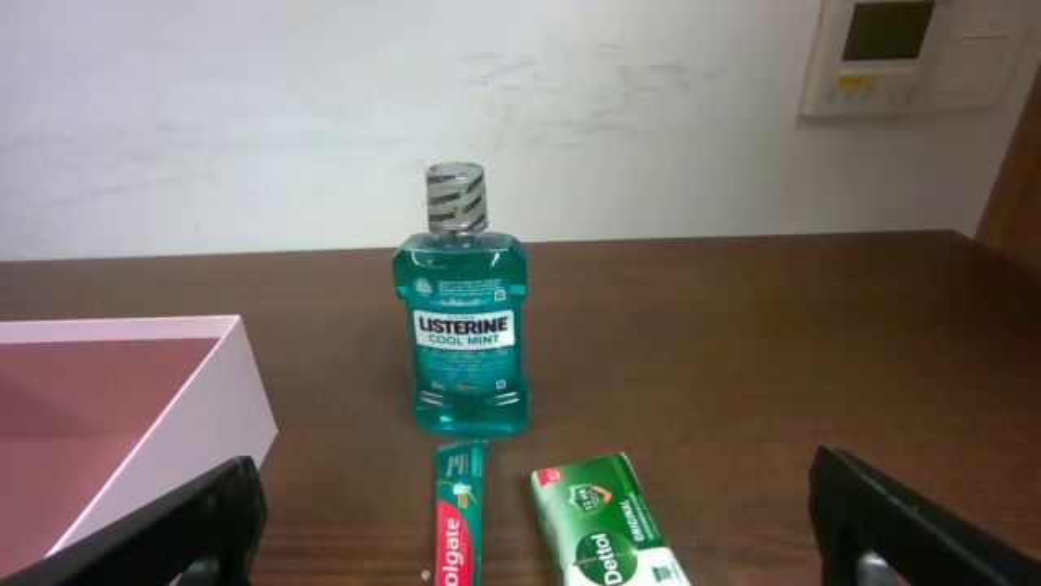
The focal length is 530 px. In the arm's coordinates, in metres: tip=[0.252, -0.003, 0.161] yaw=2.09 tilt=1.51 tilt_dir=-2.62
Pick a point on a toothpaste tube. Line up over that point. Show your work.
Toothpaste tube: pixel (456, 520)
Spot straight below the gripper: below the image
Offset right in the image ≈ -0.034 m
Offset up in the image ≈ 0.115 m
Image right, in the arm's axes = (cos(yaw), sin(yaw)) = (cos(2.09), sin(2.09)) = (-0.496, 0.868)
Image up, in the arm's axes = (-sin(yaw), cos(yaw)) = (-0.868, -0.496)
Move = offset right · image right + offset up · image up = -0.034 · (-0.496, 0.868) + 0.115 · (-0.868, -0.496) = (-0.083, -0.087) m
New position = tip + move = (0.252, -0.003) + (-0.083, -0.087) = (0.169, -0.090) m
Length of the move = √((-0.083)² + (-0.087)²) = 0.120 m
Lined up to begin with (within 0.02 m)? 0.120 ≥ 0.02, so no
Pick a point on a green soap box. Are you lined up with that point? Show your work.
Green soap box: pixel (607, 524)
Spot straight below the gripper: below the image
Offset right in the image ≈ 0.041 m
Offset up in the image ≈ 0.102 m
Image right, in the arm's axes = (cos(yaw), sin(yaw)) = (cos(2.09), sin(2.09)) = (-0.496, 0.868)
Image up, in the arm's axes = (-sin(yaw), cos(yaw)) = (-0.868, -0.496)
Move = offset right · image right + offset up · image up = 0.041 · (-0.496, 0.868) + 0.102 · (-0.868, -0.496) = (-0.109, -0.015) m
New position = tip + move = (0.252, -0.003) + (-0.109, -0.015) = (0.143, -0.018) m
Length of the move = √((-0.109)² + (-0.015)²) = 0.110 m
Lined up (within 0.02 m)? 0.110 ≥ 0.02, so no
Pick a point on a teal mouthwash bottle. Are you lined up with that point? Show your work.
Teal mouthwash bottle: pixel (461, 326)
Spot straight below the gripper: below the image
Offset right in the image ≈ -0.034 m
Offset up in the image ≈ 0.189 m
Image right, in the arm's axes = (cos(yaw), sin(yaw)) = (cos(2.09), sin(2.09)) = (-0.496, 0.868)
Image up, in the arm's axes = (-sin(yaw), cos(yaw)) = (-0.868, -0.496)
Move = offset right · image right + offset up · image up = -0.034 · (-0.496, 0.868) + 0.189 · (-0.868, -0.496) = (-0.147, -0.123) m
New position = tip + move = (0.252, -0.003) + (-0.147, -0.123) = (0.105, -0.126) m
Length of the move = √((-0.147)² + (-0.123)²) = 0.192 m
Lined up (within 0.02 m)? 0.192 ≥ 0.02, so no
